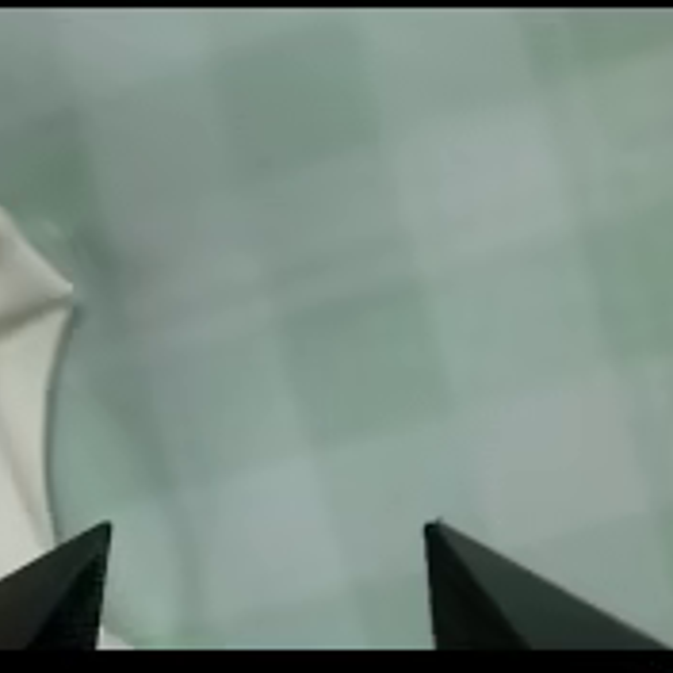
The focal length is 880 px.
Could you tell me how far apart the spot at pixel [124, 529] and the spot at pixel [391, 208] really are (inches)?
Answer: About 4.9 inches
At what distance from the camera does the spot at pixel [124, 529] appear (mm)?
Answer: About 260 millimeters
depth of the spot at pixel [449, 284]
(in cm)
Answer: About 25.1 centimeters
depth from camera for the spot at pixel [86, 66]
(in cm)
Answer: About 26.5 centimeters
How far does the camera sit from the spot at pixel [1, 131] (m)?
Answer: About 0.267 meters
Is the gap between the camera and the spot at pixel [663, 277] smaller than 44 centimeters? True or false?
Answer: True
